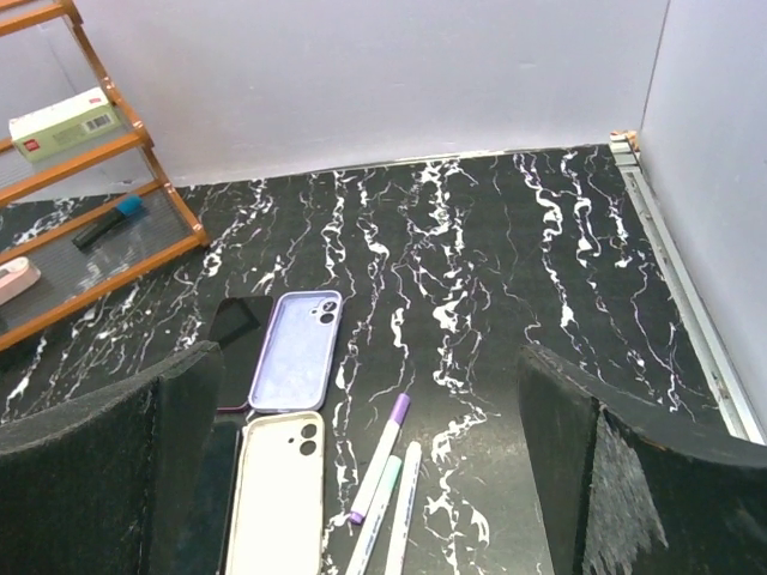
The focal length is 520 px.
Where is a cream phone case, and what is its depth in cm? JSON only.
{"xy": [275, 542], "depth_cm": 42.9}
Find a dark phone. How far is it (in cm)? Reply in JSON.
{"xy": [239, 324], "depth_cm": 58.8}
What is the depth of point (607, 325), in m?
0.526
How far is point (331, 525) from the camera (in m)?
0.431
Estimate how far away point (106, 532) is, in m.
0.088
